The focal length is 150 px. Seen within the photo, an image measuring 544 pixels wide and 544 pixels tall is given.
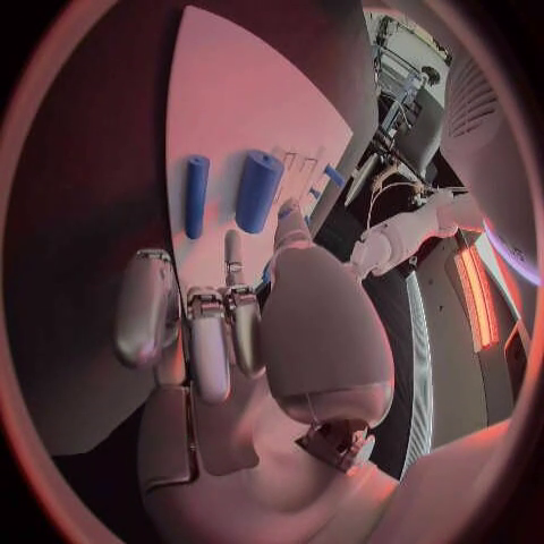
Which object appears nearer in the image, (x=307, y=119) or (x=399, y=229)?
(x=307, y=119)

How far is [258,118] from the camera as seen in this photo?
3.97 inches

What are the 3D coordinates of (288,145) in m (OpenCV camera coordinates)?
(0.022, -0.113, 0.149)

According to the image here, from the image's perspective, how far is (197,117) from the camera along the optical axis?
6.9 cm

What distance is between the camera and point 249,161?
0.375 feet

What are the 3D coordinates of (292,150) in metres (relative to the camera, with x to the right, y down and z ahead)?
(0.029, -0.116, 0.160)

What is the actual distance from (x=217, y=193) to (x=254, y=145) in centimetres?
4.7

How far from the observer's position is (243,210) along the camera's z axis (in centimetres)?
13.9

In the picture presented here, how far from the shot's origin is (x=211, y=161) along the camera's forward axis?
9.7cm

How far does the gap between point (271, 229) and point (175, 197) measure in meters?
0.176

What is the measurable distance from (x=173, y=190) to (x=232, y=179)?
0.054m

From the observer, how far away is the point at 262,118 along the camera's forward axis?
103mm

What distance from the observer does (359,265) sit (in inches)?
14.44

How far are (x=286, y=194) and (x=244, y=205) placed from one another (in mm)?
80

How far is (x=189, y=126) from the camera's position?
0.069 meters

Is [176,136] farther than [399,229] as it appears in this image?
No

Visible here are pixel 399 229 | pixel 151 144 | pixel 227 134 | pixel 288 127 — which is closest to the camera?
pixel 151 144

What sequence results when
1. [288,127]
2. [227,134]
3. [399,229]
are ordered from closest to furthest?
[227,134] < [288,127] < [399,229]

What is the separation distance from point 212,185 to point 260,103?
65 mm

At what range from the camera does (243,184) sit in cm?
12.9

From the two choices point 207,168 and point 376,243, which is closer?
point 207,168

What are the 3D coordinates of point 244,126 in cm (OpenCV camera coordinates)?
(-1.9, -9.0, 9.7)

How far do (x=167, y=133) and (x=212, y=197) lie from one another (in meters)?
0.060
